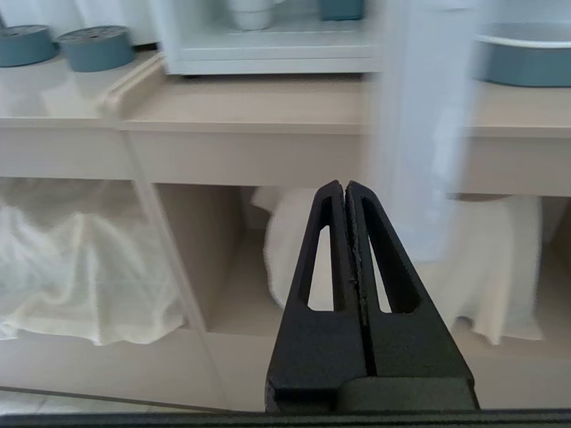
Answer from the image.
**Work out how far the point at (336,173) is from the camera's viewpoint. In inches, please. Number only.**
20.6

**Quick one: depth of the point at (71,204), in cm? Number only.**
88.2

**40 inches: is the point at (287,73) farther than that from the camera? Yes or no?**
No

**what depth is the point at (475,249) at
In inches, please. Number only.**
27.0

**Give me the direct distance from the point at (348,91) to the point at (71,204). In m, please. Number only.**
0.670

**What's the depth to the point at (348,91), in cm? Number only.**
54.7

